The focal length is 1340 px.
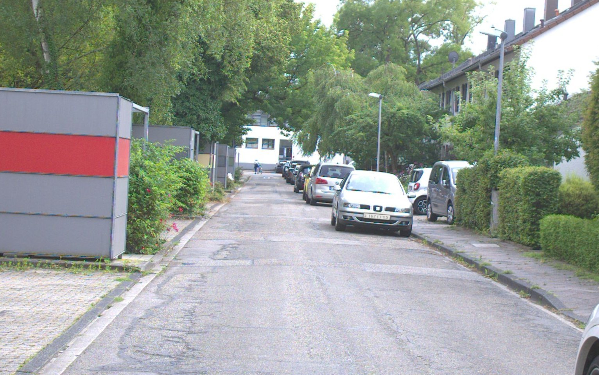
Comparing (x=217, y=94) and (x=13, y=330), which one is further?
(x=217, y=94)

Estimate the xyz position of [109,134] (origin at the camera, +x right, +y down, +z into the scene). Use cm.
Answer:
(-256, -70, 1803)

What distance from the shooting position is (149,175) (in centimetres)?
2128

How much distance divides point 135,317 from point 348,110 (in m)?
53.5

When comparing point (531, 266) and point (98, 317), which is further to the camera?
point (531, 266)

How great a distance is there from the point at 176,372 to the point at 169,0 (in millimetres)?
25256

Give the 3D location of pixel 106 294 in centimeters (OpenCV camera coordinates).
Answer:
(-210, 116, 1461)

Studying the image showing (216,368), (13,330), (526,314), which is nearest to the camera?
(216,368)

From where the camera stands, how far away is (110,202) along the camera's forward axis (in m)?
18.1

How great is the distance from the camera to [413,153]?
70.0 meters

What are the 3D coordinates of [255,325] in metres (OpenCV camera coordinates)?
(-0.41, 1.25, 12.34)

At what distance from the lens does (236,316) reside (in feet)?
42.8

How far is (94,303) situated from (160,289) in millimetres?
1820

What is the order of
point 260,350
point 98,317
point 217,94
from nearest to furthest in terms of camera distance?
point 260,350
point 98,317
point 217,94

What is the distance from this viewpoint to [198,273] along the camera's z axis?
17882 millimetres

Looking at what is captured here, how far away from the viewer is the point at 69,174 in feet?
59.3

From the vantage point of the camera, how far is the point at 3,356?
1005cm

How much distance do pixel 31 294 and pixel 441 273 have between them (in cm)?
711

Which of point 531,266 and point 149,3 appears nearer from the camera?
point 531,266

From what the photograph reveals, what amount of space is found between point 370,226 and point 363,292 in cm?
1632

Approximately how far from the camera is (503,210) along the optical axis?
30.1 m

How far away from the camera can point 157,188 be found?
70.1 ft

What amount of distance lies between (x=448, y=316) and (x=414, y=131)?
47733 mm
